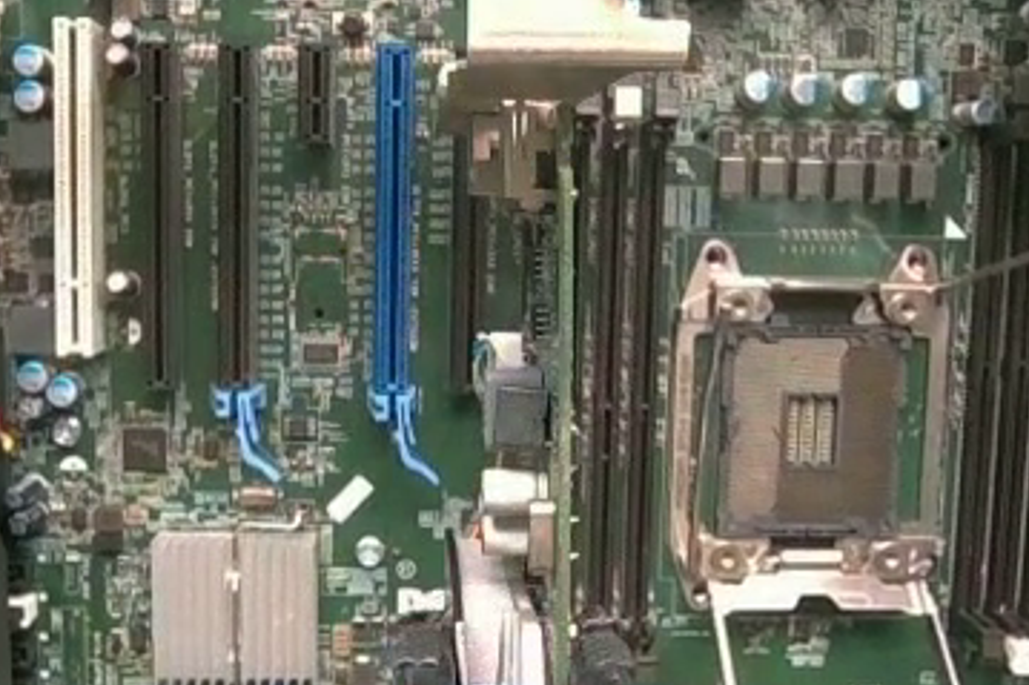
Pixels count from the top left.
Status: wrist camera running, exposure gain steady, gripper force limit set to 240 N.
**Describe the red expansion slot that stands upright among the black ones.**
The brightly coloured upright slot among the black ones is blue, not red.

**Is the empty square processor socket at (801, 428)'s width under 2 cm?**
Nope.

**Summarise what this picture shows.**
A green computer motherboard is seen from above, with expansion slots on the left, a upright green circuit board near the middle, and a processor socket in a metal frame on the right.

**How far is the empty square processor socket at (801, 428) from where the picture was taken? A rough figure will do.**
Roughly 31 cm.

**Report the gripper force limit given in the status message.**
The gripper force limit is 240 N.

